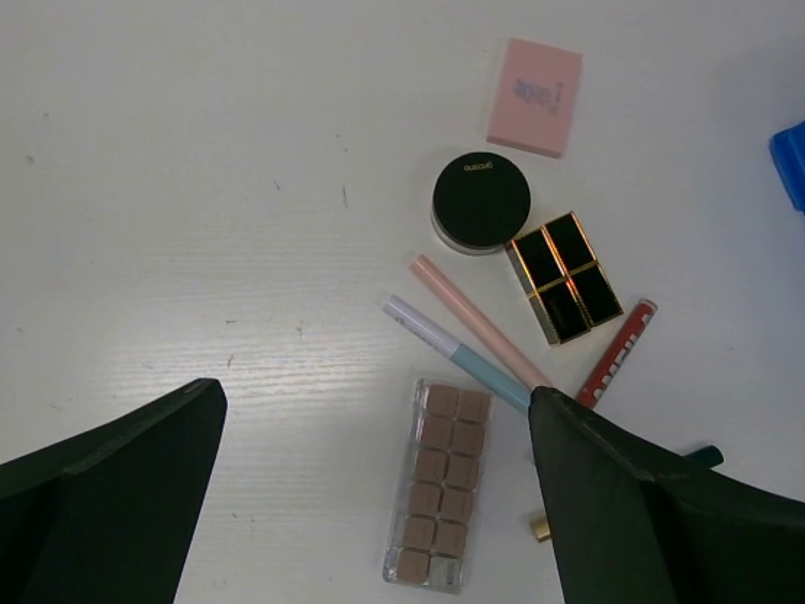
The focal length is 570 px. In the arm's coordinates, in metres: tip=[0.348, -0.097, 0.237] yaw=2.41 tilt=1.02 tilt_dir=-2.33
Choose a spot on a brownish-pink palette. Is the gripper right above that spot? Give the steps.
Brownish-pink palette: at (430, 537)
Spot straight below the gripper: (374, 404)
Error right in the image ≈ 0.036 m
Error up in the image ≈ -0.082 m
Image right, in the arm's axes = (cos(yaw), sin(yaw)) = (cos(2.41), sin(2.41)) = (-0.744, 0.668)
Image up, in the arm's axes = (-sin(yaw), cos(yaw)) = (-0.668, -0.744)
Move = error right * image right + error up * image up = 0.036 * (-0.744, 0.668) + (-0.082) * (-0.668, -0.744) = (0.028, 0.085) m
Target = tip + move = (0.348, -0.097) + (0.028, 0.085) = (0.376, -0.012) m
Distance to move = sqrt(0.028^2 + 0.085^2) = 0.089 m
Lined up (within 0.02 m)? 0.089 >= 0.02, so no
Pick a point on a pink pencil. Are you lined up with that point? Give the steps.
Pink pencil: at (430, 275)
Spot straight below the gripper: (374, 404)
Error right in the image ≈ 0.036 m
Error up in the image ≈ 0.084 m
Image right, in the arm's axes = (cos(yaw), sin(yaw)) = (cos(2.41), sin(2.41)) = (-0.744, 0.668)
Image up, in the arm's axes = (-sin(yaw), cos(yaw)) = (-0.668, -0.744)
Move = error right * image right + error up * image up = 0.036 * (-0.744, 0.668) + 0.084 * (-0.668, -0.744) = (-0.083, -0.038) m
Target = tip + move = (0.348, -0.097) + (-0.083, -0.038) = (0.265, -0.135) m
Distance to move = sqrt((-0.083)^2 + (-0.038)^2) = 0.091 m
Lined up (within 0.02 m)? 0.091 >= 0.02, so no
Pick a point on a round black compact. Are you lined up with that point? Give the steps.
Round black compact: at (480, 203)
Spot straight below the gripper: (374, 404)
Error right in the image ≈ 0.066 m
Error up in the image ≈ 0.126 m
Image right, in the arm's axes = (cos(yaw), sin(yaw)) = (cos(2.41), sin(2.41)) = (-0.744, 0.668)
Image up, in the arm's axes = (-sin(yaw), cos(yaw)) = (-0.668, -0.744)
Move = error right * image right + error up * image up = 0.066 * (-0.744, 0.668) + 0.126 * (-0.668, -0.744) = (-0.133, -0.050) m
Target = tip + move = (0.348, -0.097) + (-0.133, -0.050) = (0.215, -0.147) m
Distance to move = sqrt((-0.133)^2 + (-0.050)^2) = 0.142 m
Lined up (within 0.02 m)? 0.142 >= 0.02, so no
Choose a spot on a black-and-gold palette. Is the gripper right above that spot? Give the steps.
Black-and-gold palette: at (562, 276)
Spot straight below the gripper: (374, 404)
Error right in the image ≈ 0.118 m
Error up in the image ≈ 0.081 m
Image right, in the arm's axes = (cos(yaw), sin(yaw)) = (cos(2.41), sin(2.41)) = (-0.744, 0.668)
Image up, in the arm's axes = (-sin(yaw), cos(yaw)) = (-0.668, -0.744)
Move = error right * image right + error up * image up = 0.118 * (-0.744, 0.668) + 0.081 * (-0.668, -0.744) = (-0.142, 0.019) m
Target = tip + move = (0.348, -0.097) + (-0.142, 0.019) = (0.206, -0.078) m
Distance to move = sqrt((-0.142)^2 + 0.019^2) = 0.143 m
Lined up (within 0.02 m)? 0.143 >= 0.02, so no
